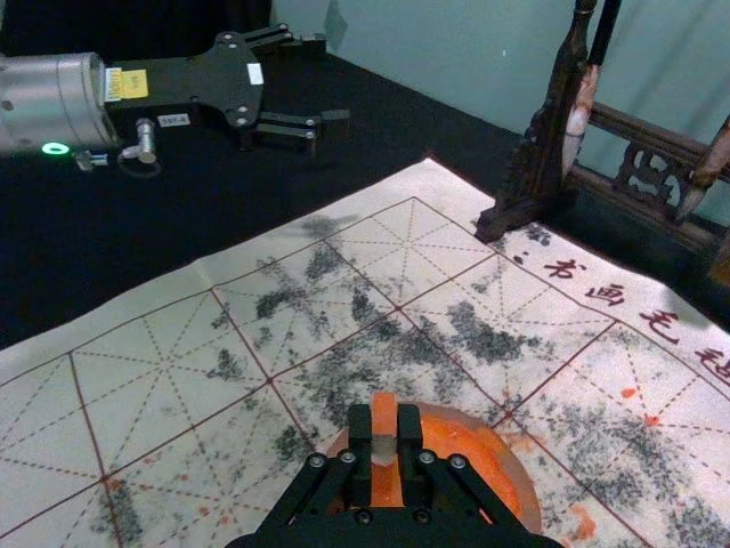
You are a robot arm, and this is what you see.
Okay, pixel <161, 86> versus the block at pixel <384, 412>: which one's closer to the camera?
The block at pixel <384, 412>.
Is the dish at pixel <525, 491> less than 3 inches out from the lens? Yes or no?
No.
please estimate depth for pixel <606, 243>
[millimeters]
346 millimeters.
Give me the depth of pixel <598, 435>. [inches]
9.3 inches.
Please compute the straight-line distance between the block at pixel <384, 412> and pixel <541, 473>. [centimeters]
11.6 centimeters.
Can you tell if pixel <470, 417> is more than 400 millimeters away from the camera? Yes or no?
No.
